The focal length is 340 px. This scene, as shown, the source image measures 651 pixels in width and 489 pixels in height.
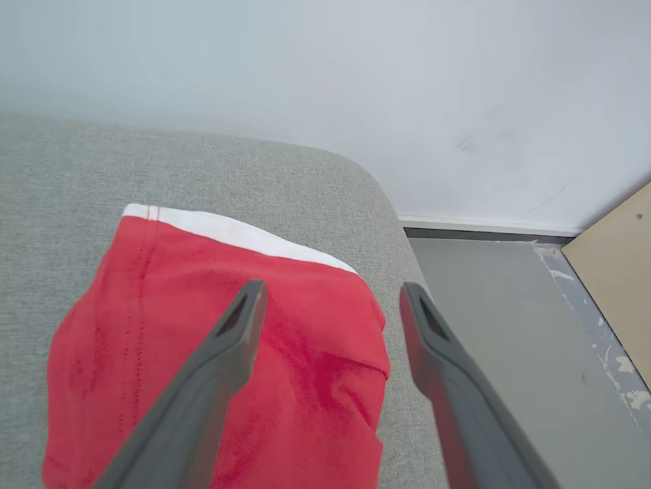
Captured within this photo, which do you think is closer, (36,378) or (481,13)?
(36,378)

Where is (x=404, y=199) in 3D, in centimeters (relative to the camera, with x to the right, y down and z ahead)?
(16.0, -9.0, 69.2)

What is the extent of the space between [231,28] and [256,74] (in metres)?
0.06

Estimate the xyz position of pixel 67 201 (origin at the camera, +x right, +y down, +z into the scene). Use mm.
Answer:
(-168, -28, 224)

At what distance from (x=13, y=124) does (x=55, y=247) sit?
126mm

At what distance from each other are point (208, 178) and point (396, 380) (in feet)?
0.68

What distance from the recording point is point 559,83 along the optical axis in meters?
0.51

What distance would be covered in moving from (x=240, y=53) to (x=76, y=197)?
26.9 cm

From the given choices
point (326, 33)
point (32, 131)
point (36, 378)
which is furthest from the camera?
point (326, 33)

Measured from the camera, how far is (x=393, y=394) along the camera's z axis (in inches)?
8.78

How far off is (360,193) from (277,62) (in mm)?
211

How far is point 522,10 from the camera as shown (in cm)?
40.9

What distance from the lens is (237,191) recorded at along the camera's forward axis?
10.94 inches

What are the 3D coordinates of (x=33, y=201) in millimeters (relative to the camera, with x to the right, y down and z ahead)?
(-185, -27, 216)

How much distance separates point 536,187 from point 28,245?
830mm

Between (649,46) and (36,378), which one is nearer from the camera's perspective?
(36,378)

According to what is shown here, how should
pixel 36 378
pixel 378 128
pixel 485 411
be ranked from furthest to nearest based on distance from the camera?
pixel 378 128 → pixel 36 378 → pixel 485 411

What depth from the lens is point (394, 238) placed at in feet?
1.03

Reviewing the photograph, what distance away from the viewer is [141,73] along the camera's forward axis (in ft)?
1.32

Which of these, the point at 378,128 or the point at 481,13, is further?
the point at 378,128

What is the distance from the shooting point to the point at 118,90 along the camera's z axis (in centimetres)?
41.5

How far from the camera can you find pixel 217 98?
44.3 cm

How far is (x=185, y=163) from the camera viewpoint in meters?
0.28
